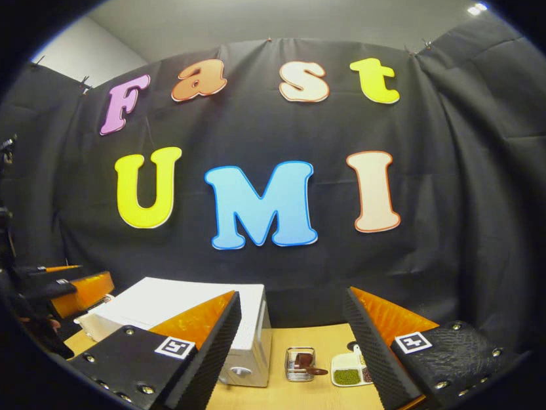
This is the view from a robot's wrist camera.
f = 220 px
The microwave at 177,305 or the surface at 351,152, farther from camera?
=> surface at 351,152
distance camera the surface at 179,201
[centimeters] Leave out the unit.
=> 64.4
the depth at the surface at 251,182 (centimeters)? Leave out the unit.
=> 64.5
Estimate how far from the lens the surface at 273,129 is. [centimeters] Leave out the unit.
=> 63.4
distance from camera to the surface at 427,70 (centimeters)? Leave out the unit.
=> 52.3
